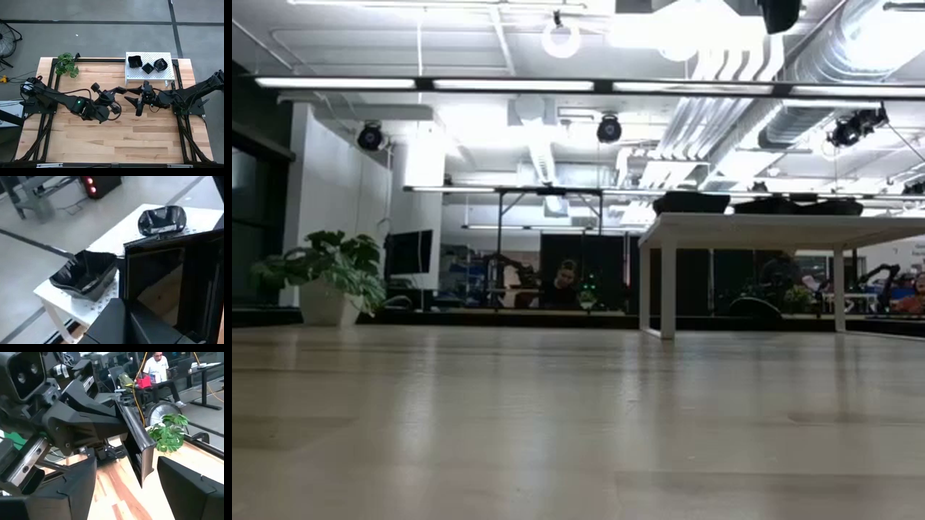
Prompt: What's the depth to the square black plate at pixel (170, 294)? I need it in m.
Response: About 0.12m

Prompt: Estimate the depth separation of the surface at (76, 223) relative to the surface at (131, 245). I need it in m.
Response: About 3.10m

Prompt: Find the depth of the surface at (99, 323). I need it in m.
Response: About 0.08m

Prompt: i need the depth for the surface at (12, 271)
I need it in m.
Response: About 2.73m

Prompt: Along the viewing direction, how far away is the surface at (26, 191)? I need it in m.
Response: About 3.32m

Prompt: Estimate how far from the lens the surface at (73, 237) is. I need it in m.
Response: About 2.94m

